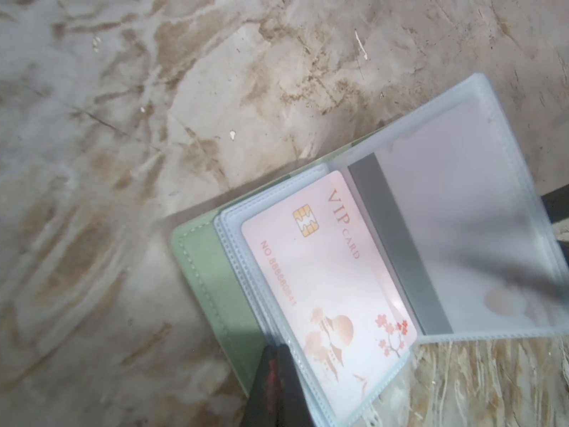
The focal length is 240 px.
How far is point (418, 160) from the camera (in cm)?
9.6
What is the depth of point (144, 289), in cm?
8.7
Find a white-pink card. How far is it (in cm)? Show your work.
Pixel: (309, 239)
Opposite edges: (288, 197), (381, 380)
Span in the image = sqrt((381 - 288)^2 + (380 - 197)^2) = 205 px
Physical span ≈ 8.5 cm
Depth = focal length * physical span / span in the image = 240 * 8.5 / 205 = 10.0 cm
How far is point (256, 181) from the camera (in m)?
0.111
